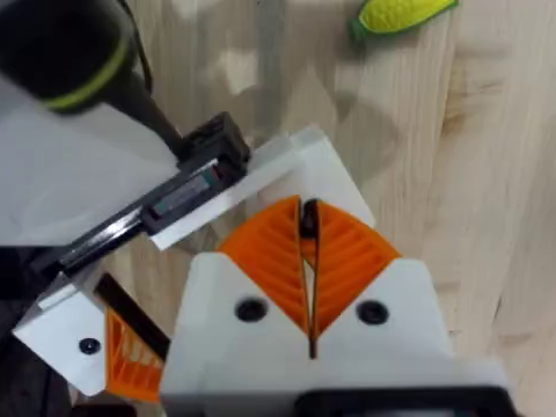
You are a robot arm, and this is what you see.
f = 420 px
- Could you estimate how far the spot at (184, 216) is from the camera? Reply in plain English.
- The distance between the lens and the spot at (184, 216) is 177 mm.
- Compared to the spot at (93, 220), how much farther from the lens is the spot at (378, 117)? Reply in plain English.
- The additional distance from the camera to the spot at (378, 117), beyond the spot at (93, 220), is 185 mm.
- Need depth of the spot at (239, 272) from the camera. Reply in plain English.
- The distance between the lens and the spot at (239, 272) is 155 mm.
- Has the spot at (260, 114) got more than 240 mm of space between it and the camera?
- Yes
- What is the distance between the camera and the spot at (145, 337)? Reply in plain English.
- From the lens, the spot at (145, 337) is about 229 mm away.
